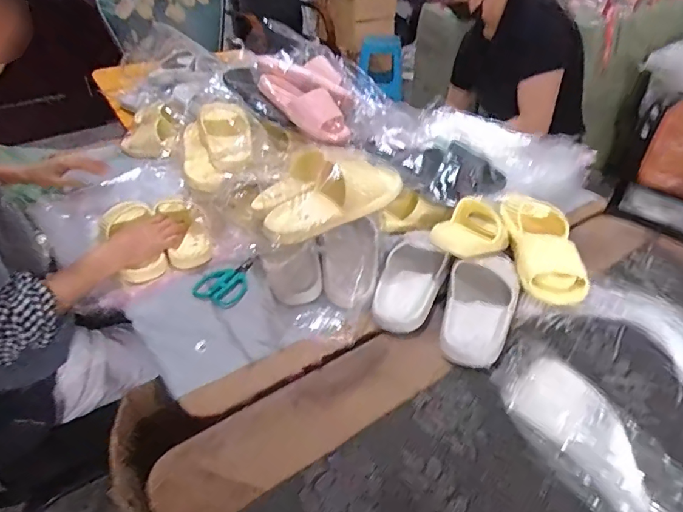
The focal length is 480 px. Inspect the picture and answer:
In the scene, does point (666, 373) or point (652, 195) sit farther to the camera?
point (652, 195)

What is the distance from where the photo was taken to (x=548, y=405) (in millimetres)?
591

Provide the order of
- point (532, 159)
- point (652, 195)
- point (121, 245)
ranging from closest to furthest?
point (121, 245) → point (532, 159) → point (652, 195)

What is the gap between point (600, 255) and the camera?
2.835 feet

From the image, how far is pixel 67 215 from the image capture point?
0.920m

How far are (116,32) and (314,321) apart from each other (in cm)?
136.1

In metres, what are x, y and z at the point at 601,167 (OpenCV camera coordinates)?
(1.338, -0.456, 2.488)

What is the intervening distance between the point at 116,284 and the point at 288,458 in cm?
42.1

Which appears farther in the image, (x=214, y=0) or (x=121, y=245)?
(x=214, y=0)

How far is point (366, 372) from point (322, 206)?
268 mm

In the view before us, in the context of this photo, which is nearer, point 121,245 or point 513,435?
point 513,435

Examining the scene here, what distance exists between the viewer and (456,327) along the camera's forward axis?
28.26 inches

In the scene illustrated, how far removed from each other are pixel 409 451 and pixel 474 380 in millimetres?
145

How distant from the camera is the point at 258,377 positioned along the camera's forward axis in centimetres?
66.7

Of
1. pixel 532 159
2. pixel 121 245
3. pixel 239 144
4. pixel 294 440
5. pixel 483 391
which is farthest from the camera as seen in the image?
pixel 532 159

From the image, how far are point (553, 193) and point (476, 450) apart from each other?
0.608m

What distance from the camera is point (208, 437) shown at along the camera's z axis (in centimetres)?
58.3

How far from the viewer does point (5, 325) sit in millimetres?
660

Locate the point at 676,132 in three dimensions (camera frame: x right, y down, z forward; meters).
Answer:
(1.370, -0.505, 1.986)

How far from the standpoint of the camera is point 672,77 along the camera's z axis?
2.154 metres

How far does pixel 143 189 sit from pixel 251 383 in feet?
1.925

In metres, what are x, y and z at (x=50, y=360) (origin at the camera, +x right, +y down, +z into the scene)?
(-0.506, 0.183, 0.828)

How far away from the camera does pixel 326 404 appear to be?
2.021 feet
